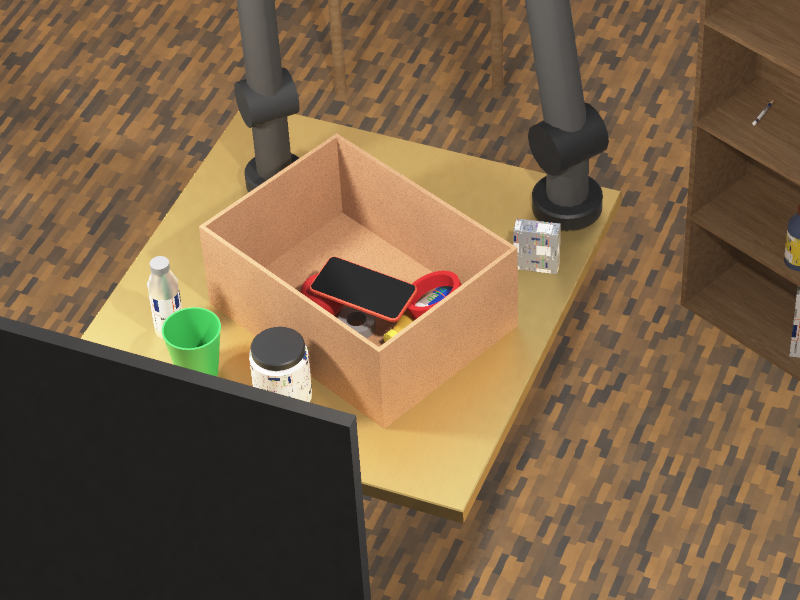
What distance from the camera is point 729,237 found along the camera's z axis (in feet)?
15.287

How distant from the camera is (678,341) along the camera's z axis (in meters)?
4.831

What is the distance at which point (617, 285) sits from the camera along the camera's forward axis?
4.958 metres

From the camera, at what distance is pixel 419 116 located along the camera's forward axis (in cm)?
539.1

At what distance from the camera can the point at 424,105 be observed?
17.778 feet

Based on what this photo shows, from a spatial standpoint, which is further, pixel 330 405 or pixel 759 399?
pixel 759 399

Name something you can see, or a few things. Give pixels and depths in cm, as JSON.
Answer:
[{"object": "bottle", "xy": [162, 292], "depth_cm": 350.8}, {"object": "box", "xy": [537, 245], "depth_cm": 361.3}]

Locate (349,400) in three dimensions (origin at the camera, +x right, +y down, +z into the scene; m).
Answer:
(-0.078, 0.155, 3.461)

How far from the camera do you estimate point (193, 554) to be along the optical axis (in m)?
2.981

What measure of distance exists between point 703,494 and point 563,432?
12.77 inches

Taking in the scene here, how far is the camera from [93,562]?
10.146ft

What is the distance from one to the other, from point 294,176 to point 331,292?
0.220m

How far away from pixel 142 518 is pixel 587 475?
5.779 feet

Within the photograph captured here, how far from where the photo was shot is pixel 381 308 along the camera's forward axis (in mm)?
3494

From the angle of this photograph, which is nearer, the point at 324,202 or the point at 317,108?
the point at 324,202

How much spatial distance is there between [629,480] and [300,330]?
130.8 centimetres

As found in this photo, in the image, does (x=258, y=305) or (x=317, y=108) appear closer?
(x=258, y=305)

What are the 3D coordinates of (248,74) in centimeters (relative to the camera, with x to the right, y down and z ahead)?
(-24.5, -36.5, 364.0)
